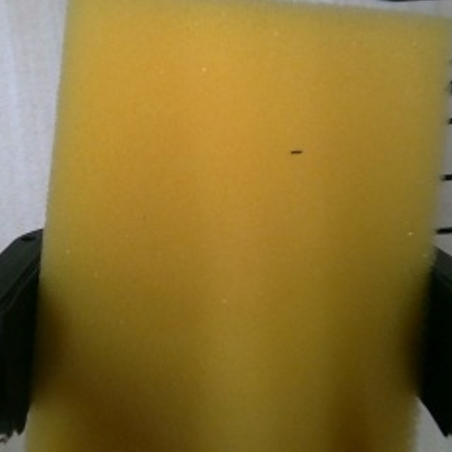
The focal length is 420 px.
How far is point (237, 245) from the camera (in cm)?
6.2
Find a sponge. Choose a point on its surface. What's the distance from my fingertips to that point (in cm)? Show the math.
Where the fingertips would meet: pixel (207, 243), depth ≈ 11.2 cm
Sponge: pixel (239, 181), depth ≈ 6.2 cm
Forward = object depth - fingertip depth = 6.2 - 11.2 = -5.0 cm
Right of the fingertips ≈ 0.1 cm
Down from the fingertips ≈ -1.2 cm
Total distance = √(forward² + right² + down²) = √((-5.0)² + 0.1² + (-1.2)²) = 5.1 cm
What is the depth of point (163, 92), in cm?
6.2
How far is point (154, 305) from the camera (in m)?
0.06
